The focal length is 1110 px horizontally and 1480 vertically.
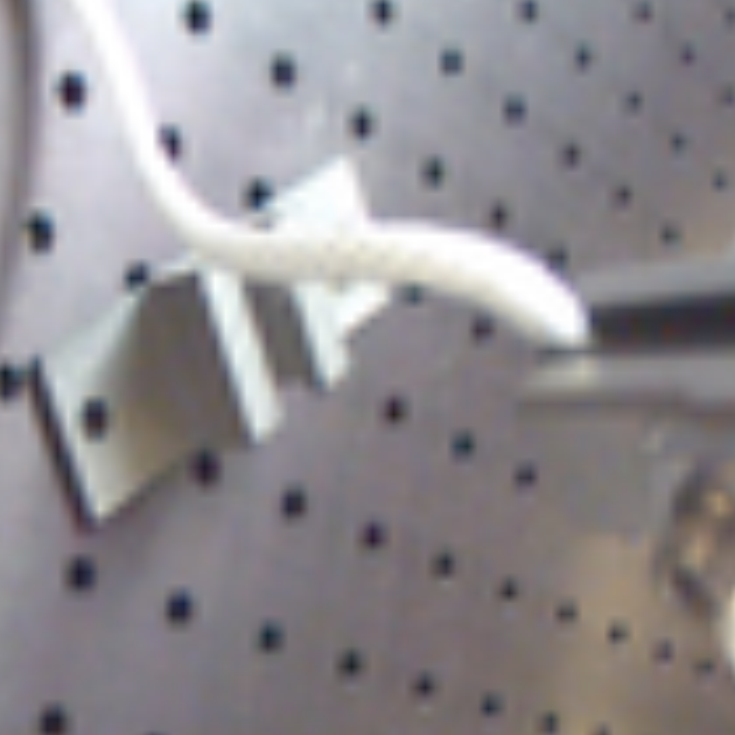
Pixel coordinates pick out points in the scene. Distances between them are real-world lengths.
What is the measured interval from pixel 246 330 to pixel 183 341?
0.017 metres

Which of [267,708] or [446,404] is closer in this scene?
[267,708]

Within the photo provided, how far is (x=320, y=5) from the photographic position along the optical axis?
0.878 ft

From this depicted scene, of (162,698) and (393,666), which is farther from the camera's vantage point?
(393,666)

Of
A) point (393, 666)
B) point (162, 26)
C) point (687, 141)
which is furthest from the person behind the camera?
point (687, 141)

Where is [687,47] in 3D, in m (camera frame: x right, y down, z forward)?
(0.110, -0.083, 0.363)

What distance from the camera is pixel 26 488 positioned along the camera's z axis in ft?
0.720

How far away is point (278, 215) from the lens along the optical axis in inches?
10.03

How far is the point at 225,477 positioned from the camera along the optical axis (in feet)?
0.816

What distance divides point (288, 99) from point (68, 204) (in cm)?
6.0

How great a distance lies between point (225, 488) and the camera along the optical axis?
0.816ft

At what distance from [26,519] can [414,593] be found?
4.14 inches

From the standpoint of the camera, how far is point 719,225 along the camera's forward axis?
370 millimetres

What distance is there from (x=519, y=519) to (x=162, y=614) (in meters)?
0.111

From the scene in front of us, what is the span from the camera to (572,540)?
1.045 ft

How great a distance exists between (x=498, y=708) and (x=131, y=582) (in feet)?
0.382

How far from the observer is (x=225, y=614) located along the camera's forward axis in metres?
0.247

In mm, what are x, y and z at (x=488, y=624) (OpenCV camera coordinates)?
(33, 53, 297)

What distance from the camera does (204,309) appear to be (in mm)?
217

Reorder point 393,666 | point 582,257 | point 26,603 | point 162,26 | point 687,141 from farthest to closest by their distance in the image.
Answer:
point 687,141
point 582,257
point 393,666
point 162,26
point 26,603

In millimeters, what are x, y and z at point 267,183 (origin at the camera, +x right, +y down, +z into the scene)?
(-23, -33, 258)

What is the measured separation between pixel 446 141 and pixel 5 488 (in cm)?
13.7

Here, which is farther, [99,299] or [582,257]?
[582,257]
